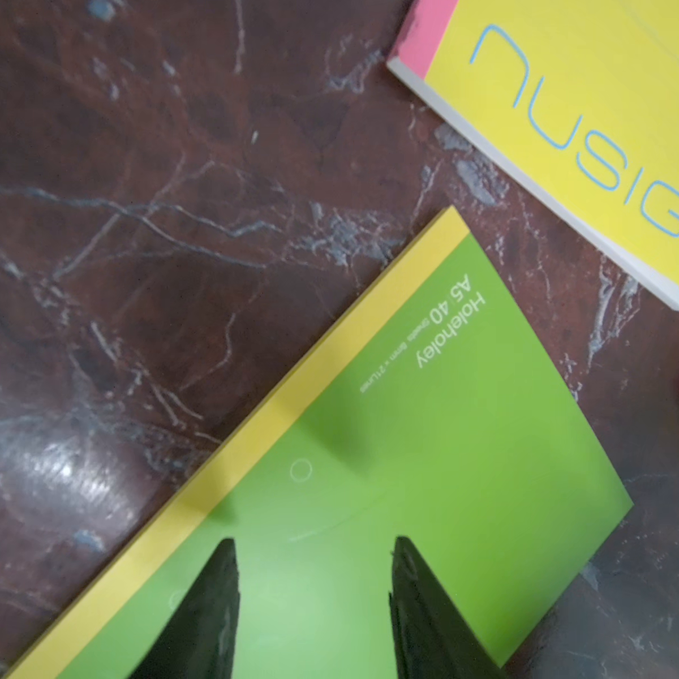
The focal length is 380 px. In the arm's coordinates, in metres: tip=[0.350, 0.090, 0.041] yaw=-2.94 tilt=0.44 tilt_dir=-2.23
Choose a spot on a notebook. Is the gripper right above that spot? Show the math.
Notebook: at (652, 111)
Where the gripper would land: (288, 500)
Offset right in the image ≈ 0.120 m
Offset up in the image ≈ 0.110 m
Image right, in the arm's axes = (cos(yaw), sin(yaw)) = (cos(-2.94), sin(-2.94)) = (-0.980, -0.200)
Image up, in the arm's axes = (-sin(yaw), cos(yaw)) = (0.200, -0.980)
Move = offset right * image right + offset up * image up = 0.120 * (-0.980, -0.200) + 0.110 * (0.200, -0.980) = (-0.096, -0.132) m
New position = tip + move = (0.350, 0.090) + (-0.096, -0.132) = (0.254, -0.042) m
Length of the move = sqrt((-0.096)^2 + (-0.132)^2) = 0.163 m
Lined up (within 0.02 m)? 0.163 >= 0.02, so no
